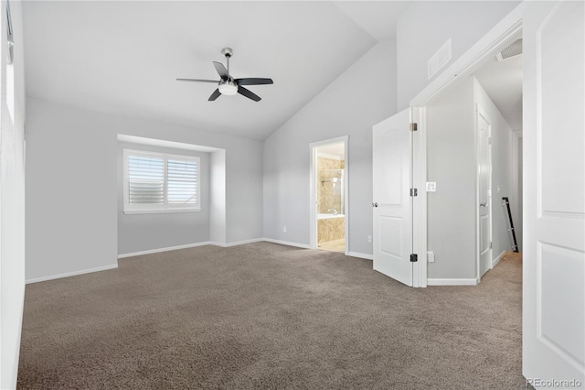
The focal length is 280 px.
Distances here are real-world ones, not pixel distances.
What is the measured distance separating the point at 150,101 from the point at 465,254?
492 cm

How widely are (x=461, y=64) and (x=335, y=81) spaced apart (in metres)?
3.40

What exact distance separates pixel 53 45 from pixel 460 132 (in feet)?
15.6

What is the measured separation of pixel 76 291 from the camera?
3.27 metres

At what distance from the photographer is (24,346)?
2027 millimetres

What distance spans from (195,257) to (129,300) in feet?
6.86

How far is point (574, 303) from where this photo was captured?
4.16 feet

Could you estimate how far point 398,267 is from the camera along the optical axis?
3.49 m

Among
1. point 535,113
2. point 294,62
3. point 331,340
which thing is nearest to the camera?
point 535,113

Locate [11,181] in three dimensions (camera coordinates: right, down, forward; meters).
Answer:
(-1.33, -0.06, 1.34)

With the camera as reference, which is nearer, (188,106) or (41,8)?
(41,8)

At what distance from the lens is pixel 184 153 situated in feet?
20.2

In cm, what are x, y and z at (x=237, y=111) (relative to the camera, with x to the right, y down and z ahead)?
(-106, -160, 541)

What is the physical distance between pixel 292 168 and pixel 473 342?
15.2 feet

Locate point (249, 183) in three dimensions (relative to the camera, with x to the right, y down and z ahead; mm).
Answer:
(-1018, -268, 6633)

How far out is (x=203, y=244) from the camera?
20.7ft

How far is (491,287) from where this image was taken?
3.20m

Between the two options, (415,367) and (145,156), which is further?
(145,156)

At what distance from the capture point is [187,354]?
189 cm

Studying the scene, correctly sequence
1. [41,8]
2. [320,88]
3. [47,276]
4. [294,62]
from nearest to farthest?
1. [41,8]
2. [47,276]
3. [294,62]
4. [320,88]

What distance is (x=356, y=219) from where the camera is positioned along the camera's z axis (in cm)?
500

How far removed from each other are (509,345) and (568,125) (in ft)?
5.08

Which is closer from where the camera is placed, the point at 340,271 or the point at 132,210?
the point at 340,271
